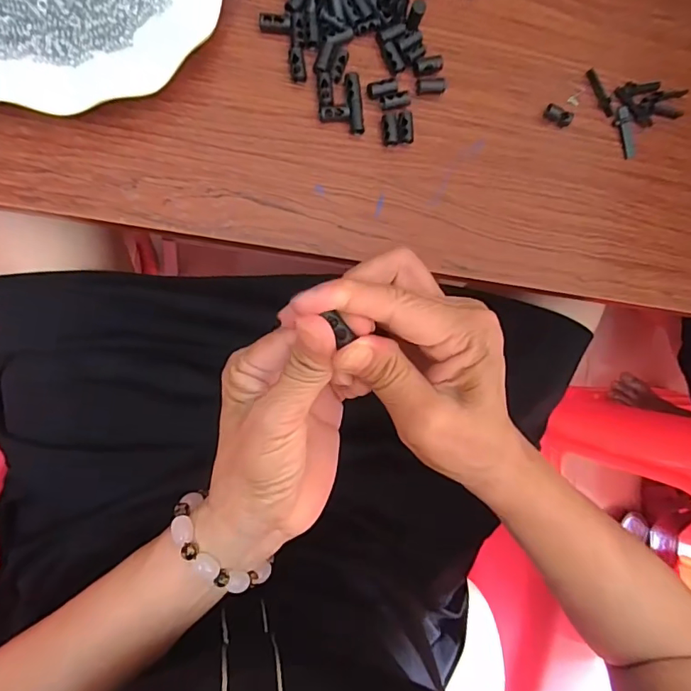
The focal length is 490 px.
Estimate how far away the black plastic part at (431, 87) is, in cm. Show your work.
Opposite edges: (415, 86), (446, 85)
True span ≈ 2.0 cm
Apparent span = √((446 - 415)² + (86 - 85)²) = 31 px
Depth = focal length · true span / apparent span = 490 · 2.0 / 31 = 31.6 cm
